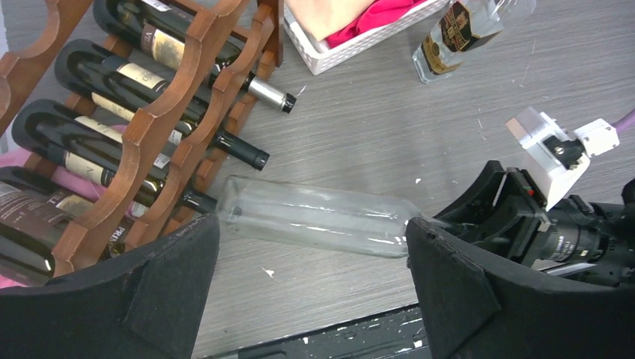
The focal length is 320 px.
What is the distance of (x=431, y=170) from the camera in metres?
0.540

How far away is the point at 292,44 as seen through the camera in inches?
21.00

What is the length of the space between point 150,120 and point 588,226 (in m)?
0.368

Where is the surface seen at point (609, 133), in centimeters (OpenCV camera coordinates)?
(19.6, -3.2, 21.5)

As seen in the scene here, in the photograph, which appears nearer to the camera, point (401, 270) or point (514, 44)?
point (401, 270)

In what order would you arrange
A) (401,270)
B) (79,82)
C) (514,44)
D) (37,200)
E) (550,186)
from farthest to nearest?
1. (514,44)
2. (401,270)
3. (79,82)
4. (37,200)
5. (550,186)

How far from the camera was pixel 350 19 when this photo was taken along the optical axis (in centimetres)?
46.9

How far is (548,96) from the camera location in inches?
22.74

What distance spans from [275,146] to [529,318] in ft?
1.556

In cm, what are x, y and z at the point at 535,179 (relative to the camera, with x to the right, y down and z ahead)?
(17.8, -0.1, 26.2)

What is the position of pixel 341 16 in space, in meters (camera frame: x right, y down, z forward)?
(0.034, -0.239, 0.465)

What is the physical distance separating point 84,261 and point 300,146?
33.5 cm

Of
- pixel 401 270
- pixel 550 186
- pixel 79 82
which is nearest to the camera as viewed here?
pixel 550 186

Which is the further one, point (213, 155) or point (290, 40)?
point (290, 40)

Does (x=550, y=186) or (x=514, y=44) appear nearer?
(x=550, y=186)

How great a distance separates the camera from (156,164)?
430 mm

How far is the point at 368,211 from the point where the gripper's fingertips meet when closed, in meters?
0.164

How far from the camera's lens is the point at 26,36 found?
19.36 inches

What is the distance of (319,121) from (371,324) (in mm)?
334

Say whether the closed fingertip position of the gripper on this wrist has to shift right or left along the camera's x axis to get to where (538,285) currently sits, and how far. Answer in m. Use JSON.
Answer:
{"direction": "right", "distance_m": 0.049}

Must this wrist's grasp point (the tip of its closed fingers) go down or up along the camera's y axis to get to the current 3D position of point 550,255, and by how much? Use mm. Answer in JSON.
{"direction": "down", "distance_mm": 47}

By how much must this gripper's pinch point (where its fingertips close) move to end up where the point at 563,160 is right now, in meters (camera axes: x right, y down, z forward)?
(0.184, -0.033, 0.087)

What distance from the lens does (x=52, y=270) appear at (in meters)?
0.299

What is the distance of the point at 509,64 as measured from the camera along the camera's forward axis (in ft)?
1.889

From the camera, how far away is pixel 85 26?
49.1 centimetres

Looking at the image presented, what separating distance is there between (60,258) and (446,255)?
25.7 cm

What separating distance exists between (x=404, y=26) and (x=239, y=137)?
0.332 m
